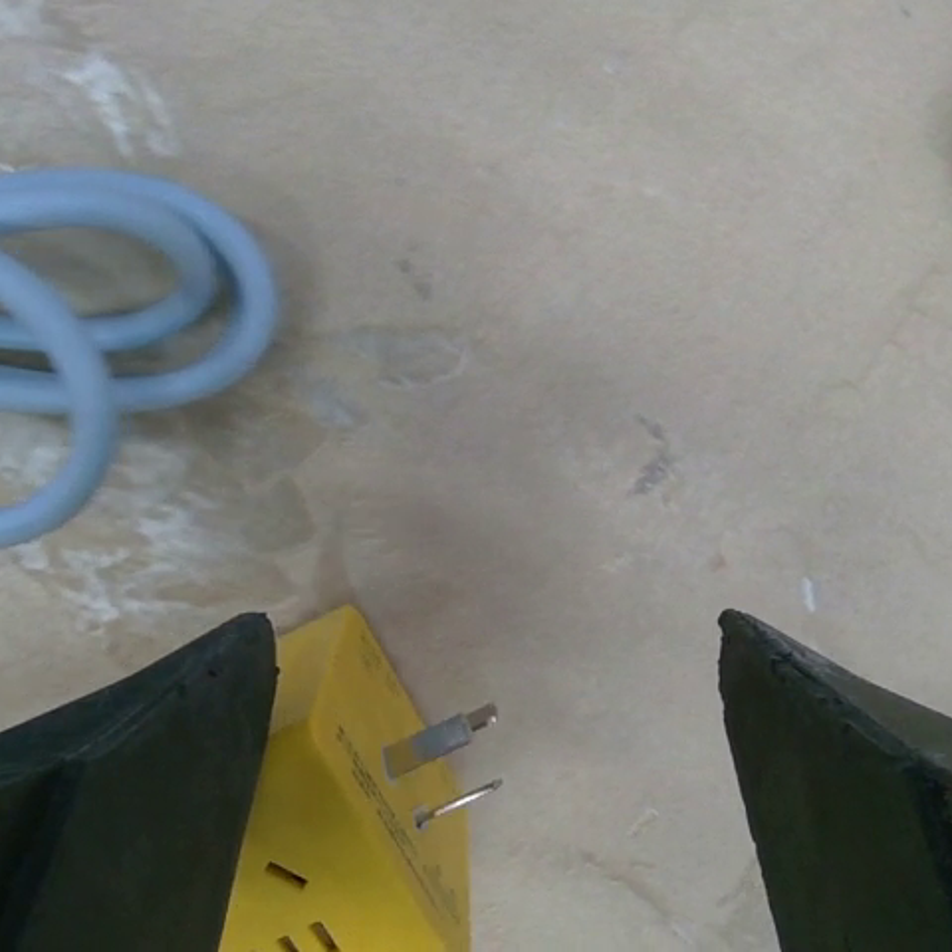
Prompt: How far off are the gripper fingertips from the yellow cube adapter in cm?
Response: 4.0 cm

